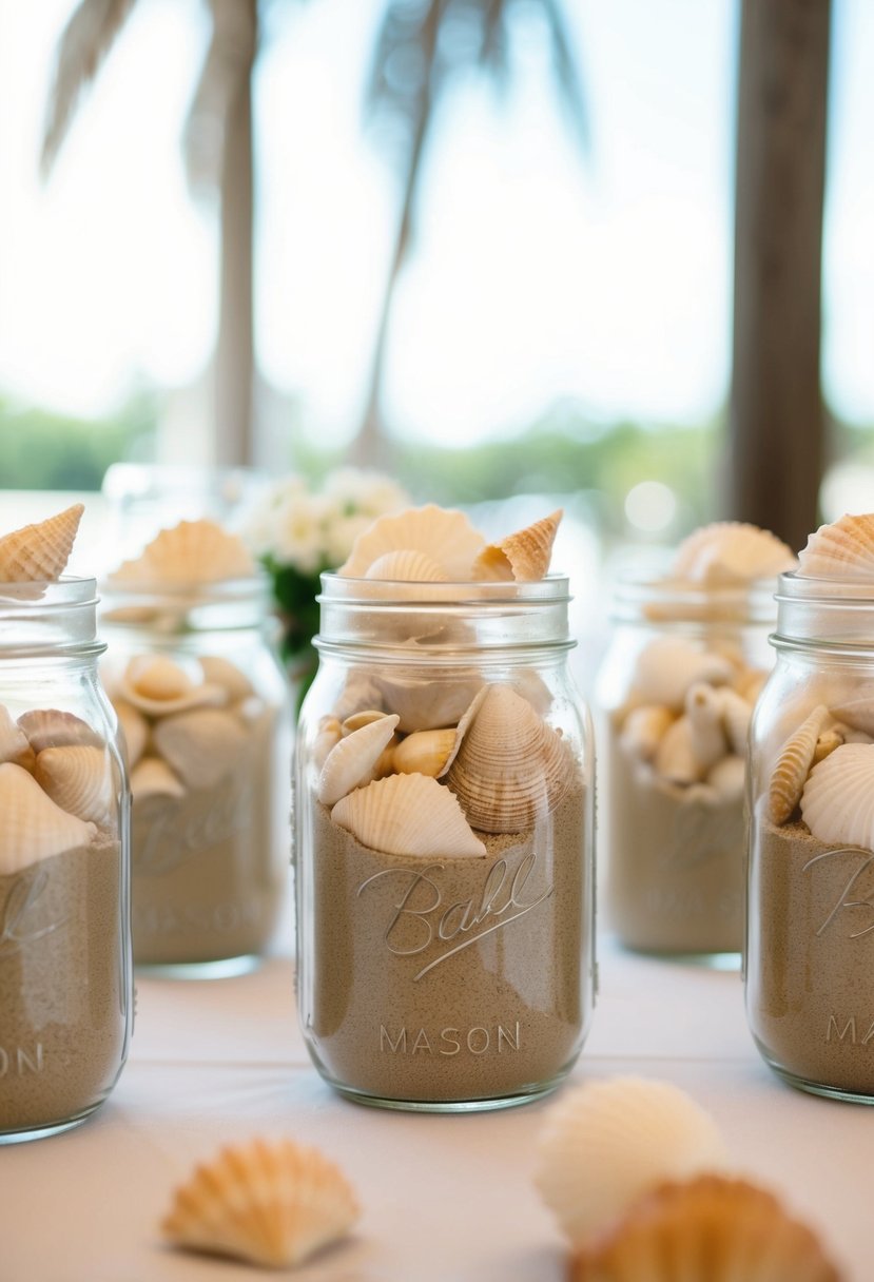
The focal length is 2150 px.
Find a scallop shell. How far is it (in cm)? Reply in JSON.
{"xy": [619, 1149], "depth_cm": 49.2}
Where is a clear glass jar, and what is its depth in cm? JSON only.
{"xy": [433, 878], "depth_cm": 58.5}
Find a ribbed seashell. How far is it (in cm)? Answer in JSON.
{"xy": [261, 1204], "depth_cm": 49.1}
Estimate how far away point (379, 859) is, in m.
0.587
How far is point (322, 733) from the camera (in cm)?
61.1
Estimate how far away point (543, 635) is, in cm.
61.3
